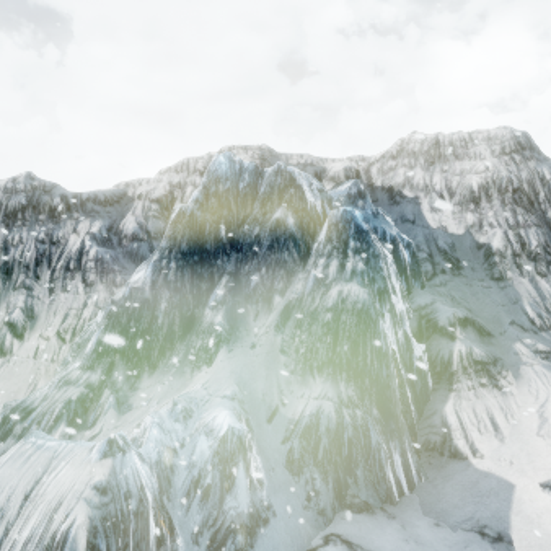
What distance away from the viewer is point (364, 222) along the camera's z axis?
10103 millimetres

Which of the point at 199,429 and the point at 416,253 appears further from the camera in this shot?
the point at 416,253

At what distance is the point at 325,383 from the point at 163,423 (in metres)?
2.47

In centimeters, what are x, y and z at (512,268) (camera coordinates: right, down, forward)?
(468, -17, 1078)

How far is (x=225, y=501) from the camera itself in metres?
5.80

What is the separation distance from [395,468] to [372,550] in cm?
150

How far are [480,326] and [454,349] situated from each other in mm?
1046

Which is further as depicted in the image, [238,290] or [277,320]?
[238,290]

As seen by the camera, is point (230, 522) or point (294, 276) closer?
point (230, 522)

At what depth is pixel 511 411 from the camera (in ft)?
26.0

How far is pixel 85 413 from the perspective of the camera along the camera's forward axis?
7.84 metres

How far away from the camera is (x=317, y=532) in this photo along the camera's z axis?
19.8 feet

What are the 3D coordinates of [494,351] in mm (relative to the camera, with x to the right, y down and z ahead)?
(3585, 1228, 9002)

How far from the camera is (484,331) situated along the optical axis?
9.33m

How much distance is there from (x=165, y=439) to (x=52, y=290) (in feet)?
22.8

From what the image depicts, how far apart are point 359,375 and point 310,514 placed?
2304 mm

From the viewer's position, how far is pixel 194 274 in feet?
32.3

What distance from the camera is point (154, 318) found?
9.10 m

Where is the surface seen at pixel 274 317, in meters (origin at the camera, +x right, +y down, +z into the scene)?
(-0.04, 0.70, 9.12)

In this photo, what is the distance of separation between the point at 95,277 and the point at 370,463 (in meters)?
7.74

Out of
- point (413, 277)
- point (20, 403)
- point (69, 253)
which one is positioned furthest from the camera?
point (69, 253)

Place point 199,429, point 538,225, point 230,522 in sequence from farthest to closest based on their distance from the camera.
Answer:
1. point 538,225
2. point 199,429
3. point 230,522

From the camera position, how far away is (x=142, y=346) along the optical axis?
8780 millimetres
